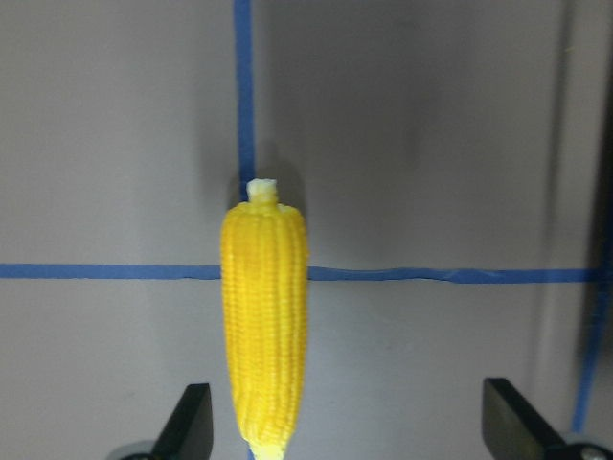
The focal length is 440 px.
To grasp the corn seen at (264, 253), the jaws have to slide left.
In the gripper frame, the vertical correction needed to align with the corn is 3.6 centimetres up.
Measured along the approach axis, the fingertips are short of the corn by 8.5 centimetres.
